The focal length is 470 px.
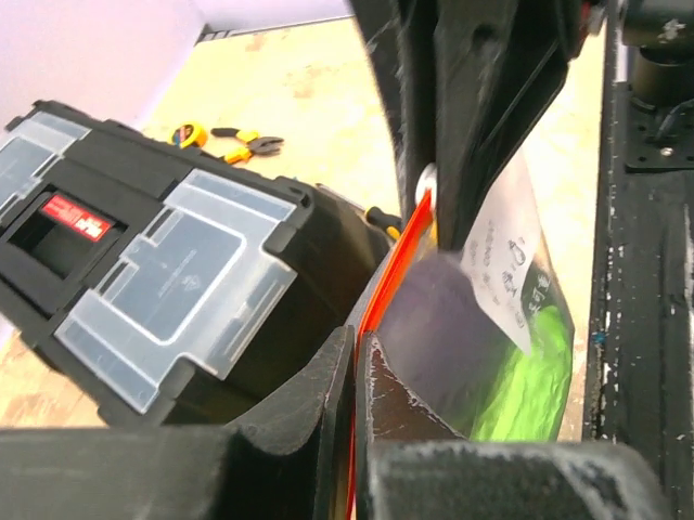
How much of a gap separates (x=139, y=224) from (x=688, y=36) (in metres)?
0.450

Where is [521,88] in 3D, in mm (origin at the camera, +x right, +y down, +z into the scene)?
(57, -56, 149)

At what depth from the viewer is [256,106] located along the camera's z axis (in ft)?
2.378

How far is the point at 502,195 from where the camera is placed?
0.664 feet

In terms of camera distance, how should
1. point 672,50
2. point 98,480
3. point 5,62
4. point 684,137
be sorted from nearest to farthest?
point 98,480
point 672,50
point 684,137
point 5,62

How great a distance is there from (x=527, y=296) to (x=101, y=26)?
81.1 centimetres

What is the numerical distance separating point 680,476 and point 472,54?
33.7 centimetres

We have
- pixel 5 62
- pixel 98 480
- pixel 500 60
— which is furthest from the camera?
pixel 5 62

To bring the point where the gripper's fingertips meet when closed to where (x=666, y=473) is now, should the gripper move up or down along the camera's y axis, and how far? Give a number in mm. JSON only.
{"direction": "down", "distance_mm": 125}

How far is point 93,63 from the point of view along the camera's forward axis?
752mm

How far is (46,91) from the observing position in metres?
0.694

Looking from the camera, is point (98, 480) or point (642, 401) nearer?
point (98, 480)

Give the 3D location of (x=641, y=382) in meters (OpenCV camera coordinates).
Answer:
(0.227, 0.095, 0.342)

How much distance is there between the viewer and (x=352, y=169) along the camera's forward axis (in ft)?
1.902

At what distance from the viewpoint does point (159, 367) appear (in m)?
0.255

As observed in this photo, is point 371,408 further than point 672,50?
No

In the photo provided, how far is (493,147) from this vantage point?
0.533ft

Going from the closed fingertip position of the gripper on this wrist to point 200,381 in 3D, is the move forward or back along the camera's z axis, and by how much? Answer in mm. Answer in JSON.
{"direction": "forward", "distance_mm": 98}

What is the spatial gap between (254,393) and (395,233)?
0.249 metres

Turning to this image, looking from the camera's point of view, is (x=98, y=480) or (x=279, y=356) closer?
(x=98, y=480)

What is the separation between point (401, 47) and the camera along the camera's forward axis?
0.441ft

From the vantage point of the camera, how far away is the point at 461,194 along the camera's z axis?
15.6cm

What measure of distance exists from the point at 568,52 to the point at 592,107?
0.404 m

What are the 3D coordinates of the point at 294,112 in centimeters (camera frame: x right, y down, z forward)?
(-7.4, -21.3, 68.2)

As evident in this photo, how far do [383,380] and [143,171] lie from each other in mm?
315

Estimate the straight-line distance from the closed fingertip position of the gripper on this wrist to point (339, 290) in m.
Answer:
0.161

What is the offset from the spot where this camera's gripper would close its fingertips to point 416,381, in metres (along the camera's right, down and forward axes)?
(0.022, 0.020, 0.024)
